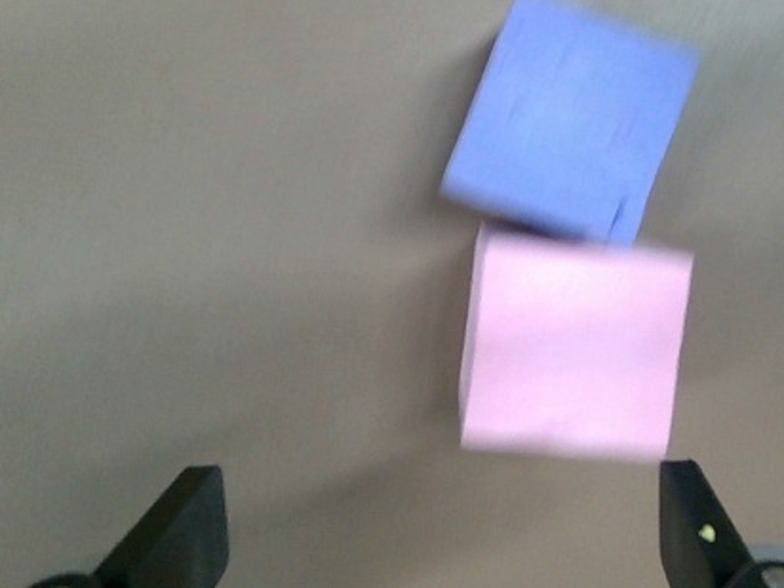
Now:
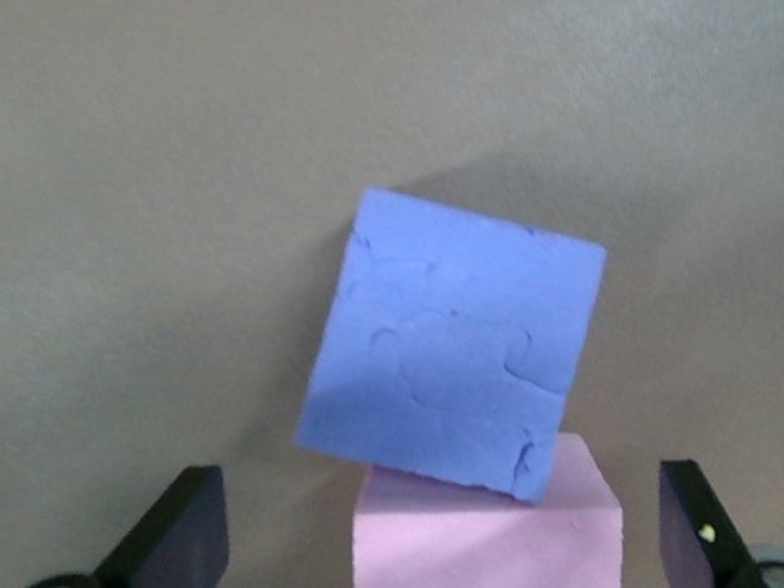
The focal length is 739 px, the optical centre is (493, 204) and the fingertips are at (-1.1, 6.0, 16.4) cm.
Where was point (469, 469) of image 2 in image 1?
[578, 214]
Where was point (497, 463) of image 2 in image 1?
[598, 216]
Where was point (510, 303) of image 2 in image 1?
[621, 94]
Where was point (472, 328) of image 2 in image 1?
[589, 111]
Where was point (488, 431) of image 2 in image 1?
[593, 191]
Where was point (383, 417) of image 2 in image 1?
[515, 170]
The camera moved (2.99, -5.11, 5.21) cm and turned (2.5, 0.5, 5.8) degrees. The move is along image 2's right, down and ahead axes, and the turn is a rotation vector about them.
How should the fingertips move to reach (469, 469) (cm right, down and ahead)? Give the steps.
Match in image 1: (578, 214)
Lens distortion: small
Without the rotation = (578, 214) rotated by (-2.5, -0.5, -5.8) degrees = (574, 238)
Disparity in y = 238 - 469 = -231 px
Pixels from centre = 238 - 204 = 34 px
Depth = (focal length · move down - pixels from centre · move ahead) / disparity = (739 · (-5.11) - 34 · 5.21) / (-231) = (-3776.29 - 177.14) / (-231) = -3953.43 / (-231) = 17.1 cm
Right of the camera = (x - centre x) · depth / focal length = (469 - 493) · 17.1 / 739 = -0.6 cm
Down from the camera = (y - centre y) · depth / focal length = (469 - 204) · 17.1 / 739 = 6.1 cm
From the fingertips = (right, down, depth) - fingertips = (-0.6, 6.1, 17.1) - (-1.1, 6.0, 16.4) = (0.5, 0.1, 0.7) cm
If I closed now, would that point be between the fingertips? maybe
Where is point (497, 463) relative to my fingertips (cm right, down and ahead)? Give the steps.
Match in image 1: (598, 216)
Lens distortion: small
Without the rotation = (598, 216) rotated by (-2.5, -0.5, -5.8) degrees = (594, 238)
Disparity in y = 238 - 463 = -225 px
Pixels from centre = 238 - 204 = 34 px
Depth = (focal length · move down - pixels from centre · move ahead) / disparity = (739 · (-5.11) - 34 · 5.21) / (-225) = (-3776.29 - 177.14) / (-225) = -3953.43 / (-225) = 17.6 cm
Right of the camera = (x - centre x) · depth / focal length = (497 - 493) · 17.6 / 739 = 0.1 cm
Down from the camera = (y - centre y) · depth / focal length = (463 - 204) · 17.6 / 739 = 6.2 cm
From the fingertips = (right, down, depth) - fingertips = (0.1, 6.2, 17.6) - (-1.1, 6.0, 16.4) = (1.2, 0.2, 1.2) cm
If I closed now, would that point be between the fingertips? maybe
